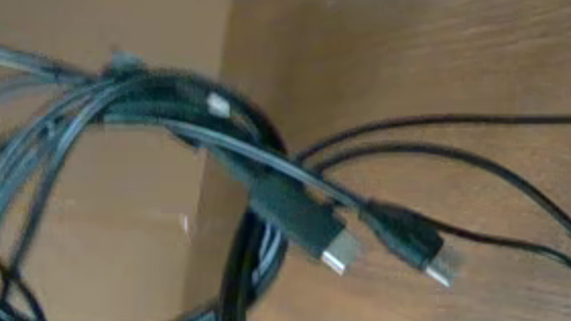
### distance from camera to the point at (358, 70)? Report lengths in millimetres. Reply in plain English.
From the lens, the point at (358, 70) is about 579 mm away.

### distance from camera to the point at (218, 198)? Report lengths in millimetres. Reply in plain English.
From the lens, the point at (218, 198) is about 896 mm away.

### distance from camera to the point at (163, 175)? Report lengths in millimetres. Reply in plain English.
From the lens, the point at (163, 175) is about 966 mm away.

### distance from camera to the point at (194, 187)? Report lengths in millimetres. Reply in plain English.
From the lens, the point at (194, 187) is about 980 mm away.

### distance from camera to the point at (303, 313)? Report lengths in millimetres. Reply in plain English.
From the lens, the point at (303, 313) is about 598 mm away.

